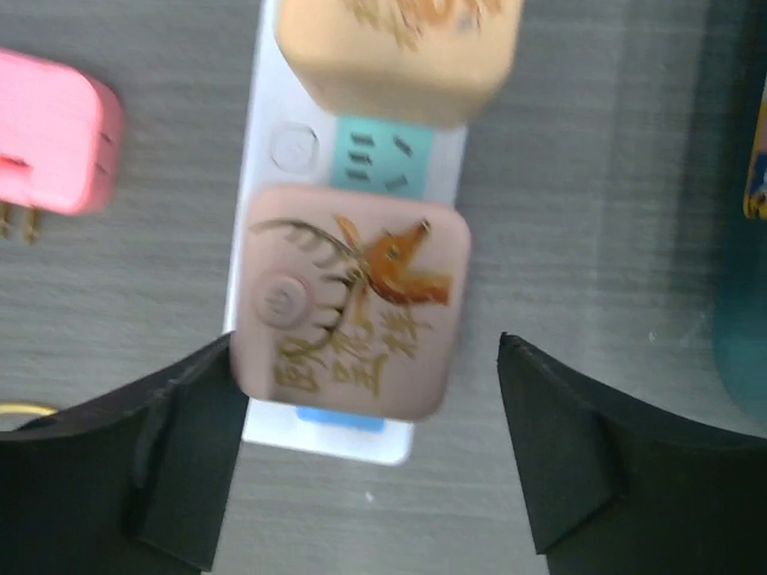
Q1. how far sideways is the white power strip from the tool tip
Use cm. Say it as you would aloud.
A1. Three centimetres left.

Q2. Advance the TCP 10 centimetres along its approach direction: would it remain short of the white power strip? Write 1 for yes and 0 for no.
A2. 0

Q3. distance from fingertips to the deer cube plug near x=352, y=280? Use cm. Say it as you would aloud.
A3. Four centimetres.

